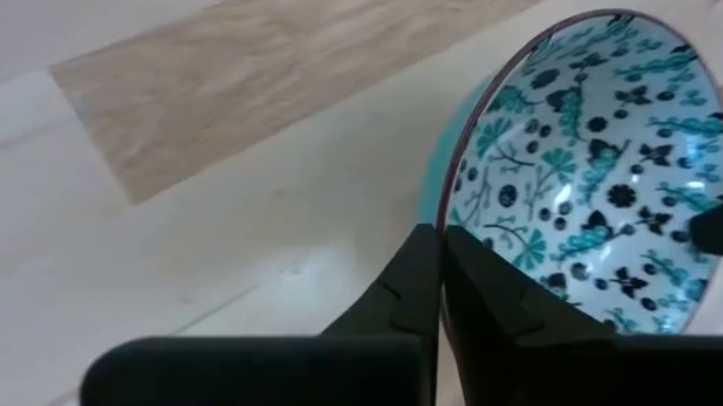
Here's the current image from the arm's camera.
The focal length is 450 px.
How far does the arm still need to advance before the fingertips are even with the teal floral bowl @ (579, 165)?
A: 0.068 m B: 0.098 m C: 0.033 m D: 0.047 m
A
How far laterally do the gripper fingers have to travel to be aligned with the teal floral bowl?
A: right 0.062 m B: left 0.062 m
A
